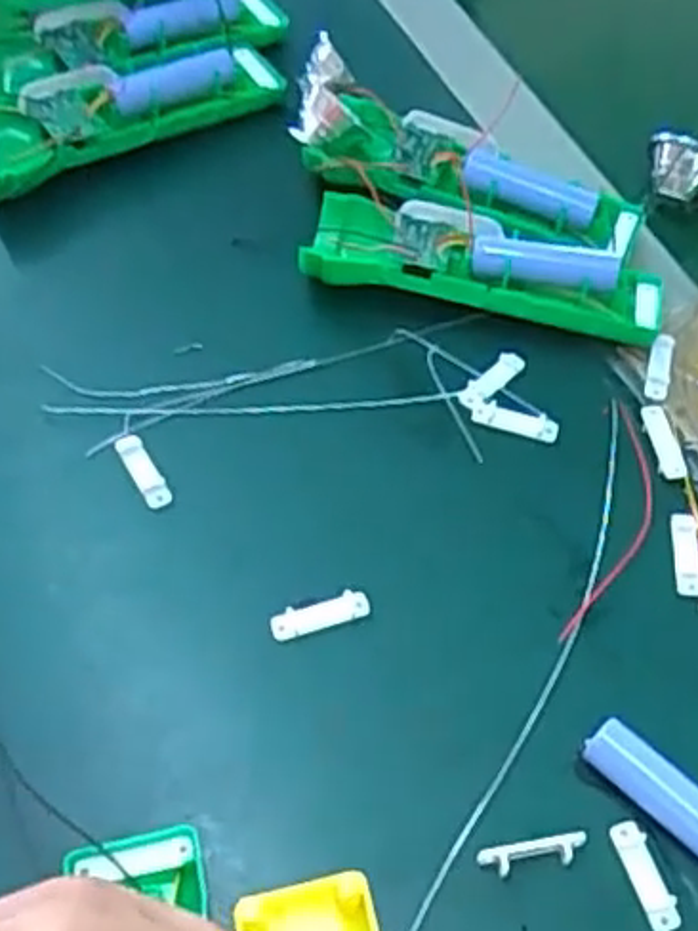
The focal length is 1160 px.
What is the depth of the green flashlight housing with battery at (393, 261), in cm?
53.4
